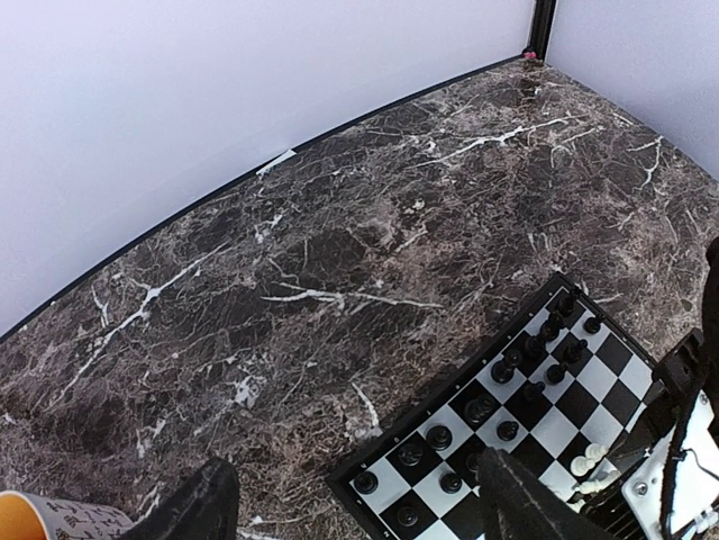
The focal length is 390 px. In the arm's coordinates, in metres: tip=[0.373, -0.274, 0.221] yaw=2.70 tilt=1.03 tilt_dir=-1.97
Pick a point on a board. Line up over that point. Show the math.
Board: pixel (595, 405)
Where the gripper would land: (376, 496)
Offset right in the picture ≈ 0.185 m
Offset up in the picture ≈ 0.050 m
Picture right, in the arm's axes = (cos(yaw), sin(yaw)) = (cos(2.70), sin(2.70)) = (-0.904, 0.427)
Picture up, in the arm's axes = (-sin(yaw), cos(yaw)) = (-0.427, -0.904)
Move = offset right × picture right + offset up × picture up = 0.185 × (-0.904, 0.427) + 0.050 × (-0.427, -0.904) = (-0.189, 0.034) m
Goal = tip + move = (0.373, -0.274) + (-0.189, 0.034) = (0.184, -0.240) m
Distance to move = √((-0.189)² + 0.034²) = 0.192 m
Lined up before moving (within 0.02 m)? 0.192 ≥ 0.02, so no
